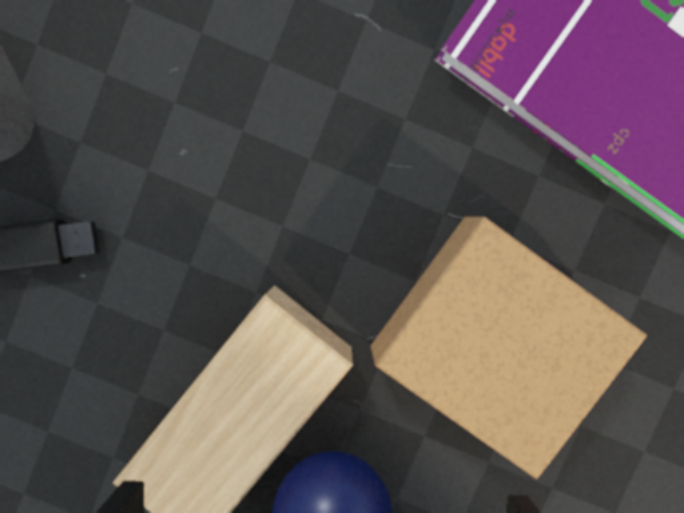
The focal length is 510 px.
In camera coordinates, the box at [505, 344] has a depth of 17 centimeters.
In camera coordinates, the block at [241, 410] has a depth of 18 centimeters.
In camera coordinates, the point at [68, 218] has a depth of 20 centimeters.
In camera coordinates, the plug at [44, 243] has a depth of 19 centimeters.
